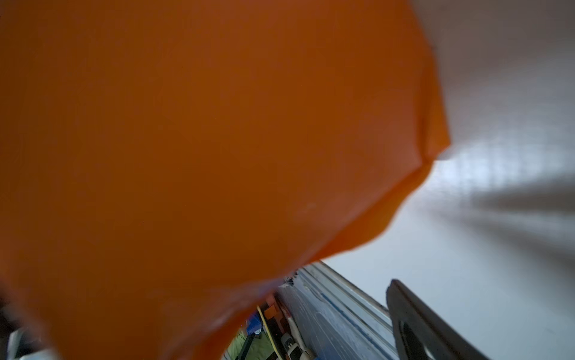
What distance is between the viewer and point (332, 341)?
369mm

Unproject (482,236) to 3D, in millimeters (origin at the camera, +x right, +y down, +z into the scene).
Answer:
(88, 27, 94)

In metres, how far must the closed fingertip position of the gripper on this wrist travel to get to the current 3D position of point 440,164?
0.091

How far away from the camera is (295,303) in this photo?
51.5 centimetres

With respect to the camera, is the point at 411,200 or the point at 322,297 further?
the point at 322,297

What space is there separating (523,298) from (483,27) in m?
0.109

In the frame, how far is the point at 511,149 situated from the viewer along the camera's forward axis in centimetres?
7.4

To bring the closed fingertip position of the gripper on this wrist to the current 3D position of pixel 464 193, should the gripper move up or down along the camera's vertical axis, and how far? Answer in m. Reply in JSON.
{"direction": "up", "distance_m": 0.043}

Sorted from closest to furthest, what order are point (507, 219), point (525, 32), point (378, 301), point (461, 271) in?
point (525, 32)
point (507, 219)
point (461, 271)
point (378, 301)

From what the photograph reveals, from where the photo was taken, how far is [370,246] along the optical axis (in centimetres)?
16.7

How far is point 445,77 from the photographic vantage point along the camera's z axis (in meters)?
0.082

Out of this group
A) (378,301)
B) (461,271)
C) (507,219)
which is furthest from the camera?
(378,301)

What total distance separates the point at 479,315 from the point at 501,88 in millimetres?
113

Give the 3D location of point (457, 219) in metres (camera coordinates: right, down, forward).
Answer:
(0.082, 0.020, 0.100)

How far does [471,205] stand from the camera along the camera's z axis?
9.3cm

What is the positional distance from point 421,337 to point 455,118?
0.079m

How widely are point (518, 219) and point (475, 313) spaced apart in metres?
0.065

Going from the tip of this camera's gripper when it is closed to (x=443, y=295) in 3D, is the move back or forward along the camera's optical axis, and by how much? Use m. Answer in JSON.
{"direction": "forward", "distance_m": 0.031}

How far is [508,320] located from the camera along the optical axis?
99mm

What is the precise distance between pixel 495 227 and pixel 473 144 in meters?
0.037

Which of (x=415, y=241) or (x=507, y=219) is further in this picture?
(x=415, y=241)

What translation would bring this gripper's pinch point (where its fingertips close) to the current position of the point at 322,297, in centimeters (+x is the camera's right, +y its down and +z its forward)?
(4.6, 12.7, 21.7)

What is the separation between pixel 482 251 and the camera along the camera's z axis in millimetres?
97

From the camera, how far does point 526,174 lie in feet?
0.241

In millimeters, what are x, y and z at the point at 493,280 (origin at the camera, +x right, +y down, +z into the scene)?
(97, 48, 98)

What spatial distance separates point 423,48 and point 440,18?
0.033 ft

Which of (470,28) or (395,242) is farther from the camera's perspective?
(395,242)
